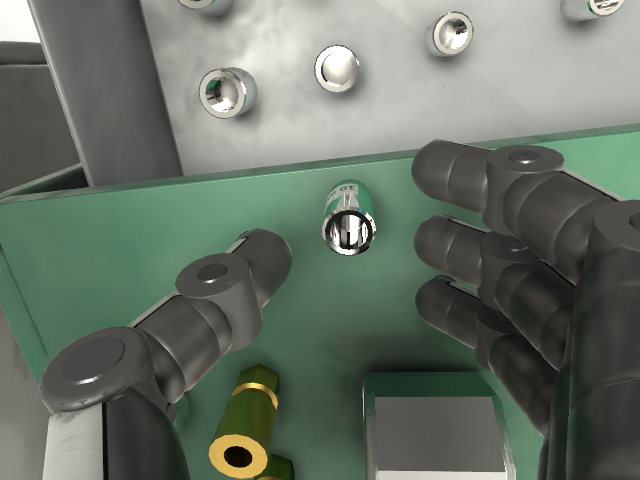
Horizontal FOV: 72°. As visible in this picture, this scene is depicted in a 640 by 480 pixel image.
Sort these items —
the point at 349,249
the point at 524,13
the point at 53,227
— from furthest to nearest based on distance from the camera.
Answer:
1. the point at 524,13
2. the point at 53,227
3. the point at 349,249

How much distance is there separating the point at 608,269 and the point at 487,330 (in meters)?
0.059

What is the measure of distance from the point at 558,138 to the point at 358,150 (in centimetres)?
16.6

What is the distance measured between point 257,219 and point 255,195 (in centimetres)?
1.1

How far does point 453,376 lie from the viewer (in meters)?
0.197

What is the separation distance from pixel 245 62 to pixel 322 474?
26.2cm

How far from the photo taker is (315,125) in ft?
1.031

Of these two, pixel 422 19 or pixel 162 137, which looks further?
pixel 162 137

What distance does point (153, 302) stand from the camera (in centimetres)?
20.5

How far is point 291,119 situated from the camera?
0.314 m

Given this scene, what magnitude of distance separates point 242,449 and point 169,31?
26.4 cm

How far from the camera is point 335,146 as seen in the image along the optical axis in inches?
12.55

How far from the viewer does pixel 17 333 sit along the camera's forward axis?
21.8 cm

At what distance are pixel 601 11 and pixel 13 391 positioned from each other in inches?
16.33

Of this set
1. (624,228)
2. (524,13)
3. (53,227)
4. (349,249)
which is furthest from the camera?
(524,13)

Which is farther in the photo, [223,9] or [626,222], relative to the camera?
[223,9]

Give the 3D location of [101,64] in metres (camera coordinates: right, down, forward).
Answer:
(-0.120, -0.097, 0.242)

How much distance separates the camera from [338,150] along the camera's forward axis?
320 mm

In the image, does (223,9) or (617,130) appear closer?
(617,130)

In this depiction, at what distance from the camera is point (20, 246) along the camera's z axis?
0.199 m

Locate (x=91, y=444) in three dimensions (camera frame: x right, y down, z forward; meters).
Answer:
(-0.038, 0.034, 0.073)

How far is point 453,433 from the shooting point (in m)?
0.169

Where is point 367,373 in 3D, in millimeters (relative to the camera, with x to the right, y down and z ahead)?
(23, 64, 212)
